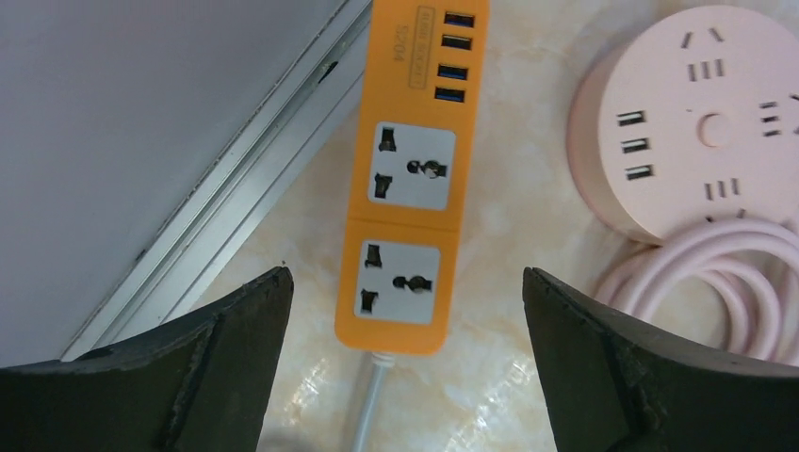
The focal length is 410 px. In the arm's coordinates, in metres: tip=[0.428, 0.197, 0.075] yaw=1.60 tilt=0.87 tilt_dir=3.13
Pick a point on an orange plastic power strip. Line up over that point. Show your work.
Orange plastic power strip: at (428, 33)
Where the gripper would land: (403, 272)
Gap right in the picture ≈ 0.010 m
Gap up in the picture ≈ 0.097 m
Picture right, in the arm's axes = (cos(yaw), sin(yaw)) = (cos(1.60), sin(1.60)) = (-0.029, 1.000)
Picture up, in the arm's axes = (-sin(yaw), cos(yaw)) = (-1.000, -0.029)
Move = gap right × picture right + gap up × picture up = 0.010 × (-0.029, 1.000) + 0.097 × (-1.000, -0.029) = (-0.097, 0.007) m
Goal = tip + move = (0.428, 0.197) + (-0.097, 0.007) = (0.331, 0.204) m
Distance to move = √((-0.097)² + 0.007²) = 0.097 m
Lined up to begin with (within 0.02 m)? 0.097 ≥ 0.02, so no
